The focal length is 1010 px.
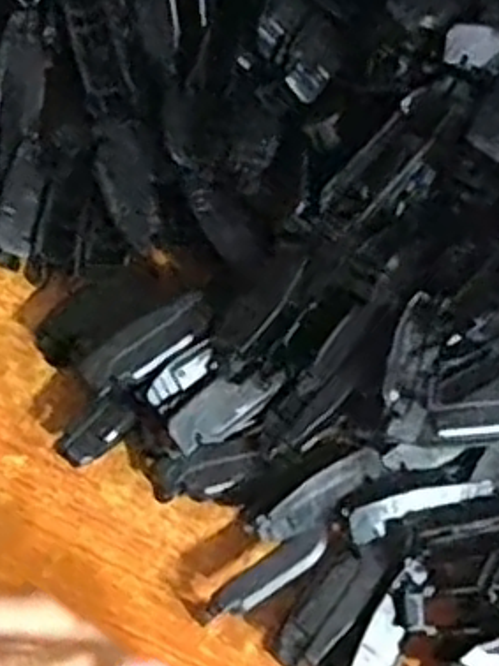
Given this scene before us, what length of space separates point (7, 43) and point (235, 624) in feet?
0.73

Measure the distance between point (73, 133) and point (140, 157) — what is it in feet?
0.09

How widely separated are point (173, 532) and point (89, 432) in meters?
0.04

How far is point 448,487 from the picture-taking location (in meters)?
0.34

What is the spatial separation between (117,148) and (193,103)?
3.1 cm

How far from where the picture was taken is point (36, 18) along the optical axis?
371mm

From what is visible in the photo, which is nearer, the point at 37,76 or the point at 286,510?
the point at 286,510

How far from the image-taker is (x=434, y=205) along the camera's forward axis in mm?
344

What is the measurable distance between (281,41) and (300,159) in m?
0.04

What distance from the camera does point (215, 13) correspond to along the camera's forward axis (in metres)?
0.36

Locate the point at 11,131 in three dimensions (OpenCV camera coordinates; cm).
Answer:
(-8.7, -7.4, 36.2)

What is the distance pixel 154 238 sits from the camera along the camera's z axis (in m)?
0.35

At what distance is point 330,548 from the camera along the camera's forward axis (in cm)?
33.3

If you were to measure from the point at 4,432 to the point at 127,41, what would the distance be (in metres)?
0.15

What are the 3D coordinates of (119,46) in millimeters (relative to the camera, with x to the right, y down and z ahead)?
(-48, -104, 366)

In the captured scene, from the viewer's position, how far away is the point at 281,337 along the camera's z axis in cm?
32.9

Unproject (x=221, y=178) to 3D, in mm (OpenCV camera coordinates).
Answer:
(-10, -53, 350)

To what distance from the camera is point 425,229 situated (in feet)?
1.13

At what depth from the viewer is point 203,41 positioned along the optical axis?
0.36 meters

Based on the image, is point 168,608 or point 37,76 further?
point 37,76
